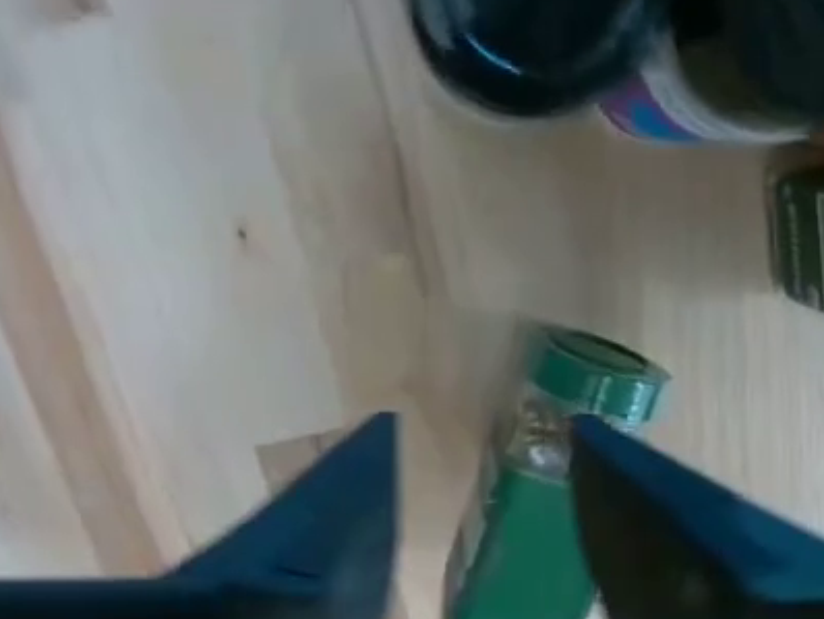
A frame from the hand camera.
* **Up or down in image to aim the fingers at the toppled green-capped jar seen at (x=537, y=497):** down
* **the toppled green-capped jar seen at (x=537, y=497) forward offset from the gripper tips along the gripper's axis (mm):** 72
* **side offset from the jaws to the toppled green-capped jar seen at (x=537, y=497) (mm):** right 24
